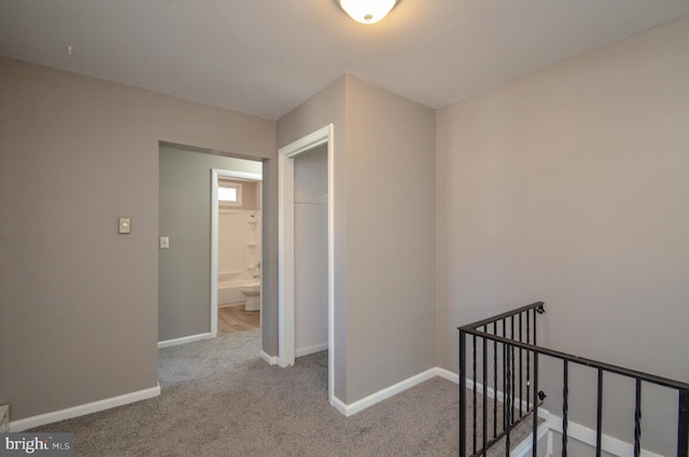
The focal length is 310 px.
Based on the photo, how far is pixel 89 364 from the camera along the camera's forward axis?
215 centimetres

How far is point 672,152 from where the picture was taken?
1.64 m

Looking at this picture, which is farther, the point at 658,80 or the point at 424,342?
the point at 424,342

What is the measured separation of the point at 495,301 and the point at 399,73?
1812 mm

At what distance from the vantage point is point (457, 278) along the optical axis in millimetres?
2631

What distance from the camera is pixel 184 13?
158 cm

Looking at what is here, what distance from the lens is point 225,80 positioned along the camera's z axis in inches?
88.7

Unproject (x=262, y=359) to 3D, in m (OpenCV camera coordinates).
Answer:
(-0.81, 1.29, 3.09)

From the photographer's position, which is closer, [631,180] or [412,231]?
[631,180]

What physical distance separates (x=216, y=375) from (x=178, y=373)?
357mm

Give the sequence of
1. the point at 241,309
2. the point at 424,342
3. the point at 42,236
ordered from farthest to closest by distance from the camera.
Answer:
the point at 241,309
the point at 424,342
the point at 42,236

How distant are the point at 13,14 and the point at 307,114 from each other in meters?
1.69

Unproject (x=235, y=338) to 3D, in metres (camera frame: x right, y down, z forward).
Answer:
(-1.28, 1.30, 3.69)

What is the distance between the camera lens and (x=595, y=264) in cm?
188

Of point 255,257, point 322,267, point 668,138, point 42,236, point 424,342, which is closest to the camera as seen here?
point 668,138

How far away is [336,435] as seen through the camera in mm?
1904

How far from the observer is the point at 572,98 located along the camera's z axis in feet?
6.51

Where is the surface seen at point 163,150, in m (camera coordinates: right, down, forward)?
(-1.98, -0.85, 3.43)

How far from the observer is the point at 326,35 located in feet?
5.81

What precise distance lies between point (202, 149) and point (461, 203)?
222cm

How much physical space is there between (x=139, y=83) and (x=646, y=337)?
11.8 ft

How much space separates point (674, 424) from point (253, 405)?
2437mm

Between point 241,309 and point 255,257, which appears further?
point 255,257
